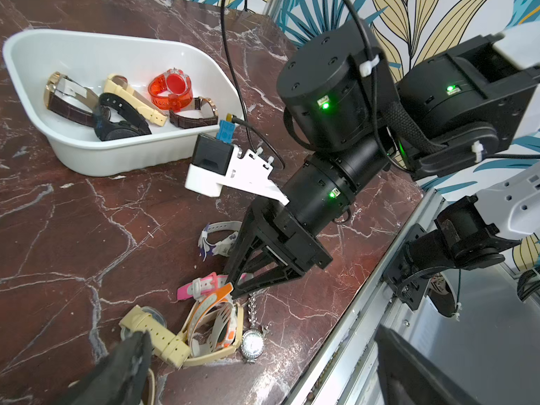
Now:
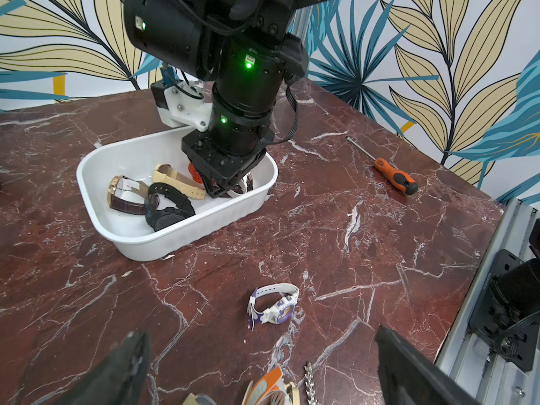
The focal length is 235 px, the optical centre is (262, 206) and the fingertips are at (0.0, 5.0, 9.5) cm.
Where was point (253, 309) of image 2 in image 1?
[206, 242]
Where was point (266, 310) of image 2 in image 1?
[218, 243]
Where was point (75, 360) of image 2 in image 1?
out of view
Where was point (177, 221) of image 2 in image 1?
[133, 136]
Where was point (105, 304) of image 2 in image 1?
[39, 212]
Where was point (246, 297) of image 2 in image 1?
[199, 229]
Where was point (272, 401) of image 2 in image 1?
[217, 315]
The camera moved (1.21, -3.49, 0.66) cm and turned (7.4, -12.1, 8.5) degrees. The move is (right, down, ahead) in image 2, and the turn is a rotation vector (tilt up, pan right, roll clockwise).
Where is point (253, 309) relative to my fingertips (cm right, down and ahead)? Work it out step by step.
Same point in image 1: (206, 242)
Lens distortion: small, but non-square pixels can throw off triangulation
Depth ≈ 26.3 cm
Right of the camera ≈ -1.0 cm
Down from the camera ≈ 10.8 cm
Offset = (right, down, depth) - fingertips = (-1.0, 10.8, 26.3) - (0.0, 5.0, 9.5) = (-1.0, 5.8, 16.8) cm
Between the fingers? no
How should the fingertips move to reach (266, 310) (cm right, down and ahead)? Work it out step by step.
Same point in image 1: (218, 243)
Lens distortion: small, but non-square pixels can throw off triangulation
Depth ≈ 26.1 cm
Right of the camera ≈ 0.4 cm
Down from the camera ≈ 10.9 cm
Offset = (right, down, depth) - fingertips = (0.4, 10.9, 26.1) - (0.0, 5.0, 9.5) = (0.4, 5.9, 16.6) cm
Between the fingers? no
